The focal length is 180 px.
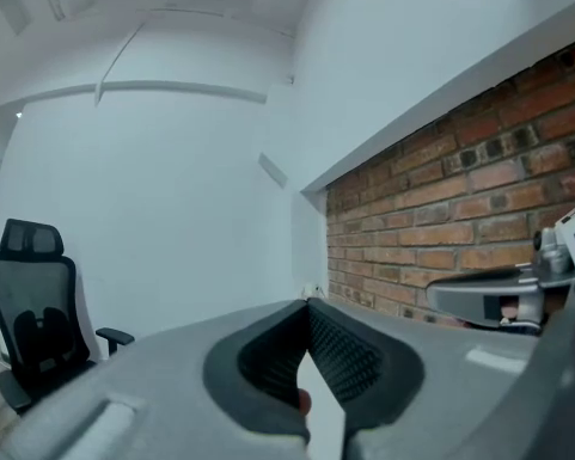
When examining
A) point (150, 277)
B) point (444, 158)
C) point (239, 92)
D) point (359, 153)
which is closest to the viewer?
point (444, 158)

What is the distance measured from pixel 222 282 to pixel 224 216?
0.350m

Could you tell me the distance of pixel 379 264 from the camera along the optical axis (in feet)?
1.933

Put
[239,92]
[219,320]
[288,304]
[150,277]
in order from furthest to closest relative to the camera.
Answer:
[239,92] > [150,277] > [288,304] > [219,320]

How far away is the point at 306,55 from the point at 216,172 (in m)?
0.986

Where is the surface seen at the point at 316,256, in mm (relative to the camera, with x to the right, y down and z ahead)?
(151, 142, 951)

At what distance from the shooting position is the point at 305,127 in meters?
0.871

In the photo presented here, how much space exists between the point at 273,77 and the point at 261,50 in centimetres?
33.2

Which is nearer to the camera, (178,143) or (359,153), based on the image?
(359,153)

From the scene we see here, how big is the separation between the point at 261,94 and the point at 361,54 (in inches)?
32.06

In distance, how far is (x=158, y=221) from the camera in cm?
86.9

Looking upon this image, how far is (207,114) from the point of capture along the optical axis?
97.0cm

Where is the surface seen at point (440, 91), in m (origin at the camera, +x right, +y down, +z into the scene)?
(0.298, -0.271, 0.220)

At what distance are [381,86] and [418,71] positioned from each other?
0.404ft

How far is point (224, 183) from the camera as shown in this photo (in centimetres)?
98.4

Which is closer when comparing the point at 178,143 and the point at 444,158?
the point at 444,158

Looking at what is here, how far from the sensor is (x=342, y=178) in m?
0.823

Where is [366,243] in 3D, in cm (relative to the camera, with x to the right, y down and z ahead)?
(30.4, 5.5, 66.0)

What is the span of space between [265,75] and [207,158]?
0.764m

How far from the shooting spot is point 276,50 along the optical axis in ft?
3.592

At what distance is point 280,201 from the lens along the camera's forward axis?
1.067m

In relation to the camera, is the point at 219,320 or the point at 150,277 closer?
the point at 219,320

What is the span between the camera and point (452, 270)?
33.6cm
